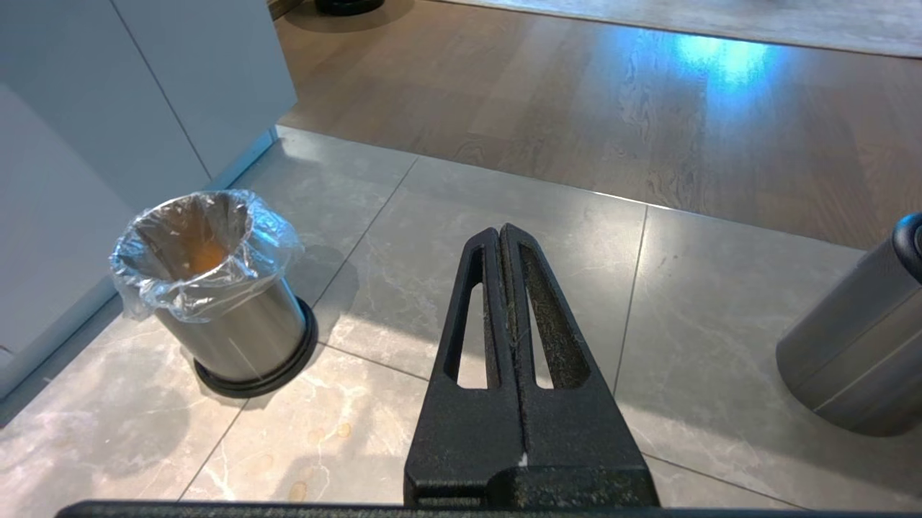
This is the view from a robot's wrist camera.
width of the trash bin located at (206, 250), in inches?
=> Maybe 9.2 in.
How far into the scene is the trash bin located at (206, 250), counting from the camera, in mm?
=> Around 763 mm.
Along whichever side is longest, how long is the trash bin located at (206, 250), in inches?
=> Roughly 13.9 in at its longest.
